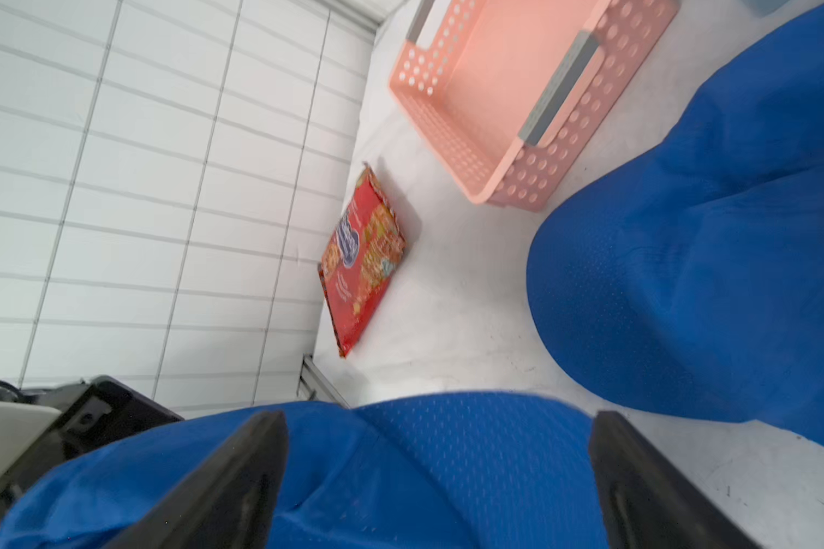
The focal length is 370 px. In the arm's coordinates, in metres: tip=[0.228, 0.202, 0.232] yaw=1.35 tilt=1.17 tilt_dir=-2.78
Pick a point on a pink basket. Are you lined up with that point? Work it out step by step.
Pink basket: pixel (561, 5)
Going straight down, the gripper lands at: (724, 414)
Offset right in the picture ≈ -0.051 m
Offset up in the picture ≈ 0.363 m
Picture right, in the arm's axes = (cos(yaw), sin(yaw)) = (cos(1.35), sin(1.35)) = (0.219, 0.976)
Picture up, in the arm's axes = (-sin(yaw), cos(yaw)) = (-0.976, 0.219)
Move = offset right · picture right + offset up · picture up = -0.051 · (0.219, 0.976) + 0.363 · (-0.976, 0.219) = (-0.365, 0.030) m
New position = tip + move = (0.228, 0.202) + (-0.365, 0.030) = (-0.137, 0.232) m
Length of the move = √((-0.365)² + 0.030²) = 0.366 m
Lined up (within 0.02 m)? 0.366 ≥ 0.02, so no
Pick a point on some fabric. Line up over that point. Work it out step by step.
Fabric: pixel (751, 280)
Going straight down, the gripper lands at: (724, 414)
Offset right in the picture ≈ 0.047 m
Offset up in the picture ≈ 0.051 m
Picture right, in the arm's axes = (cos(yaw), sin(yaw)) = (cos(1.35), sin(1.35)) = (0.219, 0.976)
Picture up, in the arm's axes = (-sin(yaw), cos(yaw)) = (-0.976, 0.219)
Move = offset right · picture right + offset up · picture up = 0.047 · (0.219, 0.976) + 0.051 · (-0.976, 0.219) = (-0.039, 0.057) m
New position = tip + move = (0.228, 0.202) + (-0.039, 0.057) = (0.189, 0.259) m
Length of the move = √((-0.039)² + 0.057²) = 0.069 m
Lined up before the move (within 0.02 m)? 0.069 ≥ 0.02, so no
